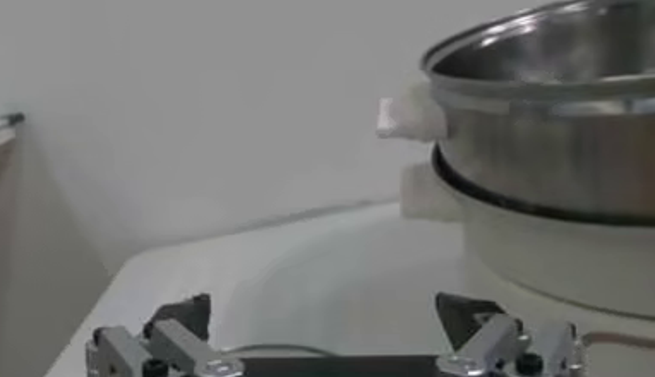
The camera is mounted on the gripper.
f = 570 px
Compare the depth of the surface at x=242, y=259 and the surface at x=283, y=335; which is closer to the camera?
the surface at x=283, y=335
Compare the depth of the surface at x=650, y=245 and the surface at x=163, y=204; which is closer to the camera?
the surface at x=650, y=245
From where this photo was taken, how far away is the surface at x=251, y=259? In centimetres, please.
~66 cm
what is distance of the surface at x=215, y=233 to the camera
In centimetres, please.
~76 cm
What depth does the camera see the surface at x=384, y=72 at? In centimetres, please.
~68 cm
How far would I have to move to get from the surface at x=283, y=335 to the surface at x=650, y=245 in a straight line? In centimetres, please.
~32 cm
Give an estimate of the distance between the surface at x=242, y=259 and the surface at x=215, y=233. In centimetres, please.
~11 cm
